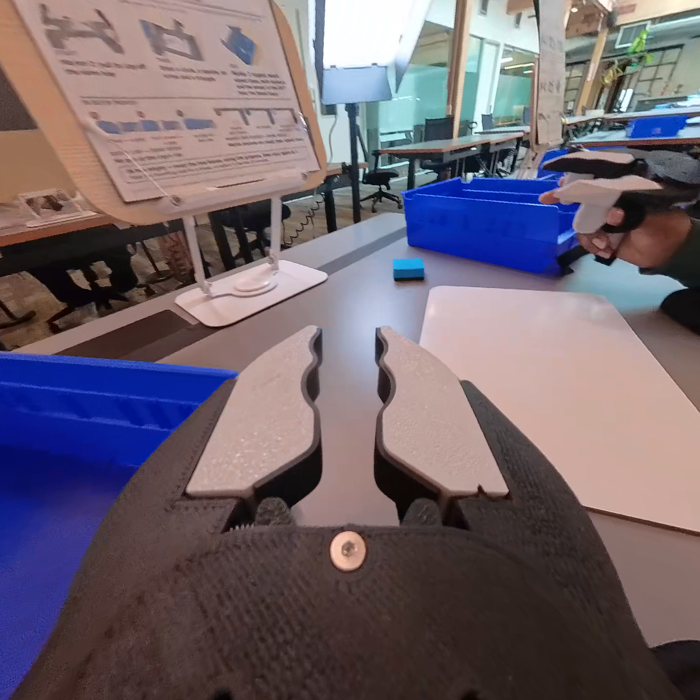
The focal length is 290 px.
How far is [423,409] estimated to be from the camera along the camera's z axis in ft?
0.275

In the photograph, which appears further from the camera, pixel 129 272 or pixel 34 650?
pixel 129 272

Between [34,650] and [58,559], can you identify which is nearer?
[34,650]

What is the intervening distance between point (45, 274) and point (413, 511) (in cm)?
220.2

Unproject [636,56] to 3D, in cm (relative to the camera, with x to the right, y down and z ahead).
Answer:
(471.2, -483.2, 483.2)

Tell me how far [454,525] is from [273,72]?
22.04 inches

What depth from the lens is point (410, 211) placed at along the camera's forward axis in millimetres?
578

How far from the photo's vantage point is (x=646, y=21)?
4738 millimetres

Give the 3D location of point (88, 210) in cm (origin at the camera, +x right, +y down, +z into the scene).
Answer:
(-116.3, -62.2, 130.6)

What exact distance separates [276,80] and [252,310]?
1.058 ft

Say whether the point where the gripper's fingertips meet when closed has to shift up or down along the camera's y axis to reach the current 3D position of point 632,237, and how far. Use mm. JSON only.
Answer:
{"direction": "up", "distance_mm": 125}

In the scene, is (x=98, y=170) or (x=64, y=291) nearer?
(x=98, y=170)

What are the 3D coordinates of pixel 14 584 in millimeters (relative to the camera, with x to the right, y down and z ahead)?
(-204, 143, 179)

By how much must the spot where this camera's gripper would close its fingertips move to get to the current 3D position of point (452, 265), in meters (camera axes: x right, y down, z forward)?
(0.185, -0.143, 0.385)

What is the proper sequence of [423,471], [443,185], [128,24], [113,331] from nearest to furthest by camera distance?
[423,471] → [128,24] → [113,331] → [443,185]

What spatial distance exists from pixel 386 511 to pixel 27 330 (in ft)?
9.557

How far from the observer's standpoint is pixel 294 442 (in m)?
0.074

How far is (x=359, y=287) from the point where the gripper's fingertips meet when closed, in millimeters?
357

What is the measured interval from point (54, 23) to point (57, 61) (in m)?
0.031

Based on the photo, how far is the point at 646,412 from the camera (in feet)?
0.806

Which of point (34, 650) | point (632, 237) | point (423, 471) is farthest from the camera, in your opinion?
point (632, 237)

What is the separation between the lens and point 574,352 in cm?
31.4

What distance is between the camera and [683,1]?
448.5 centimetres

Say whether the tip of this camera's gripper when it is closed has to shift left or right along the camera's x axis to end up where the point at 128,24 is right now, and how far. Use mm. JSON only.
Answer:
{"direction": "left", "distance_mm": 226}

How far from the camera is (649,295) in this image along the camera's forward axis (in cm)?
39.6

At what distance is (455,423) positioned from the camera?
0.079 metres

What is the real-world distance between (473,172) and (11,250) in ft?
15.774
